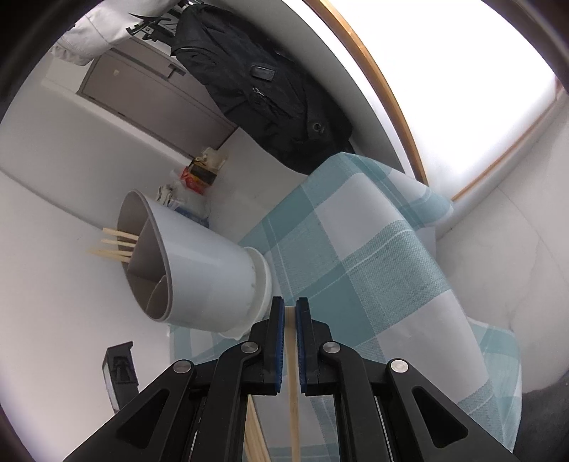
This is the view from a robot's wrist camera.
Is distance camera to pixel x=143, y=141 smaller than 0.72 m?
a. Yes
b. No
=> b
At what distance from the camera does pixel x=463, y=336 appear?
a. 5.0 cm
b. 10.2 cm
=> b
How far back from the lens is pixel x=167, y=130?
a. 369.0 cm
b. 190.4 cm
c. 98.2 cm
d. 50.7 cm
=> b
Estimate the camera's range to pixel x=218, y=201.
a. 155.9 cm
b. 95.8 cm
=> a
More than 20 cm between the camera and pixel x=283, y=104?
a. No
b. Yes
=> b
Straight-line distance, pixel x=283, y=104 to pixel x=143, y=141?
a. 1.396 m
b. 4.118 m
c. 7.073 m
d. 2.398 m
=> d
